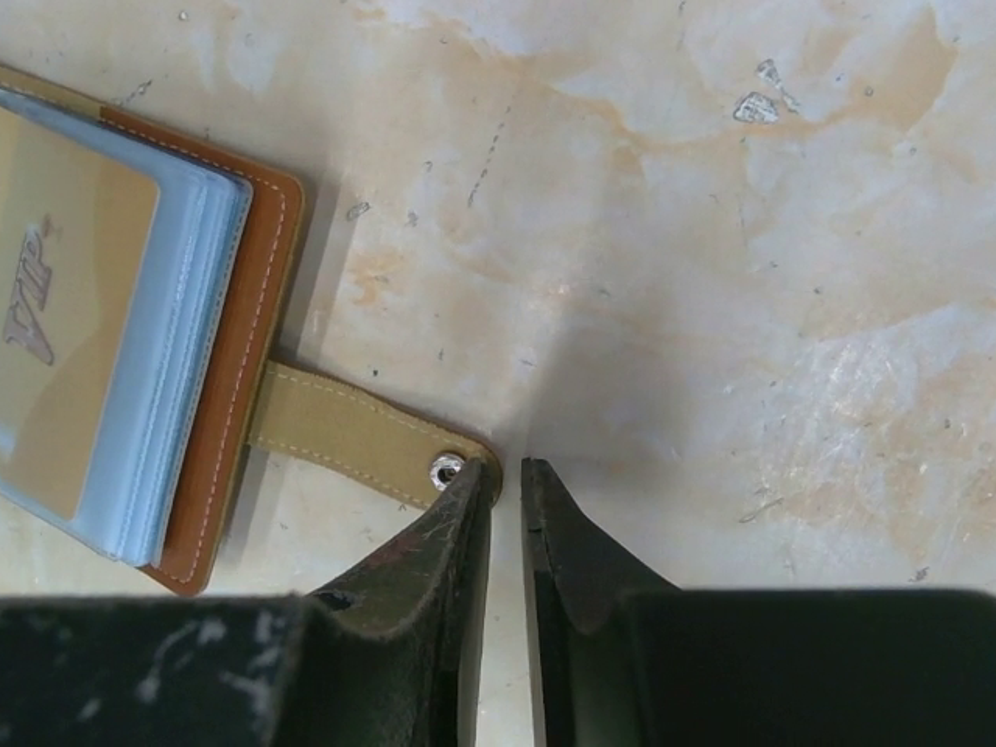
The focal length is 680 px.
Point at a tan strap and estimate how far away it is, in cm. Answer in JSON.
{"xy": [324, 424], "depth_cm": 15.8}
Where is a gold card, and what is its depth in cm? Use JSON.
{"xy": [64, 252], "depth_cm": 14.9}
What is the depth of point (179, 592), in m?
0.167
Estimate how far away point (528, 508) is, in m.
0.127
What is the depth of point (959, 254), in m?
0.127
